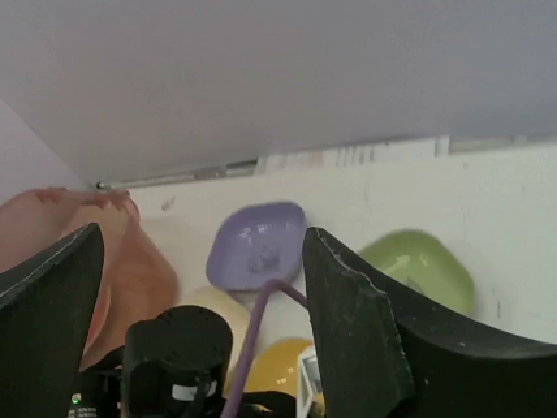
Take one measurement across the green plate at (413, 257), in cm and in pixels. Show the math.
Physical size ≈ 11.9 cm
Edges: (380, 240), (474, 290)
Apparent size = √((474 − 380)² + (290 − 240)²) = 106 px
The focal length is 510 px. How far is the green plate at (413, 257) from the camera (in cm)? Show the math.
Depth = focal length × physical size / apparent size = 510 × 11.9 / 106 = 57.3 cm
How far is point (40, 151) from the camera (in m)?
1.090
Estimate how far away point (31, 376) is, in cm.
9.5
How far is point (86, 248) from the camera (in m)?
0.131
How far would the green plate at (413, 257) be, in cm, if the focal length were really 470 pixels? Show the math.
Depth = focal length × physical size / apparent size = 470 × 11.9 / 106 = 52.8 cm
